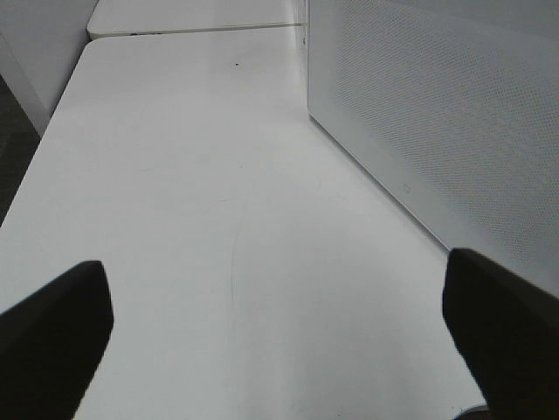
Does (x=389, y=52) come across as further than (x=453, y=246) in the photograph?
No

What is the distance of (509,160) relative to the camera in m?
0.300

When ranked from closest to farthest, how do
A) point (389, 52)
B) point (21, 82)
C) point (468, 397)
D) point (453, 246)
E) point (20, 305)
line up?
point (20, 305) → point (468, 397) → point (389, 52) → point (453, 246) → point (21, 82)

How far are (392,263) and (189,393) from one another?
208 millimetres

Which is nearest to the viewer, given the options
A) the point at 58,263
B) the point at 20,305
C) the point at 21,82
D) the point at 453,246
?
the point at 20,305

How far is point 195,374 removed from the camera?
1.148 feet

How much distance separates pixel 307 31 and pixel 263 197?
184 millimetres

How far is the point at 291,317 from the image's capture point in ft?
1.237

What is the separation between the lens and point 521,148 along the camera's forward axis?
0.946ft

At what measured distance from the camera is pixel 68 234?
1.485 ft

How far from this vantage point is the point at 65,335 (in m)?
0.098

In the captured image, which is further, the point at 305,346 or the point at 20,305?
the point at 305,346

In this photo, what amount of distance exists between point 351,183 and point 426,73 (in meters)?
0.164

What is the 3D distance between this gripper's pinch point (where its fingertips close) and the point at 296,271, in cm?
28.9

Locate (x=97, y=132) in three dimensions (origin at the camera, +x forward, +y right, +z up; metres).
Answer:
(0.561, -0.233, 0.075)

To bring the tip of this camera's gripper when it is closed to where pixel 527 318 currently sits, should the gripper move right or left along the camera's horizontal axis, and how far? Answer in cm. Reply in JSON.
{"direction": "right", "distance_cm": 5.0}

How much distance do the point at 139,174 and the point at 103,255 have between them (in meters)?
0.112

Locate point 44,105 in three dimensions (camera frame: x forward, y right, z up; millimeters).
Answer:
(597, -319, 117)

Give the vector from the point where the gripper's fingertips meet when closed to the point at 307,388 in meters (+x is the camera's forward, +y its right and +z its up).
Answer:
(0.217, 0.023, -0.122)

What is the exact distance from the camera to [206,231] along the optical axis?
44.4 cm

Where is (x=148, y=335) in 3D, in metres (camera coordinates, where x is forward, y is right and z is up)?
(0.374, -0.111, -0.124)

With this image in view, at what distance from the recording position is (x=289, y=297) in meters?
0.389

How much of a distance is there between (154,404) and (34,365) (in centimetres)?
28.6

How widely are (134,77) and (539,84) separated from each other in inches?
21.16

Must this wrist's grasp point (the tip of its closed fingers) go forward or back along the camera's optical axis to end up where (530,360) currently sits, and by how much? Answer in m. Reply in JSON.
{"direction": "back", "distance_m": 0.035}

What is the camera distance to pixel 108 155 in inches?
20.87

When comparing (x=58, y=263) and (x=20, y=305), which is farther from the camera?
(x=58, y=263)
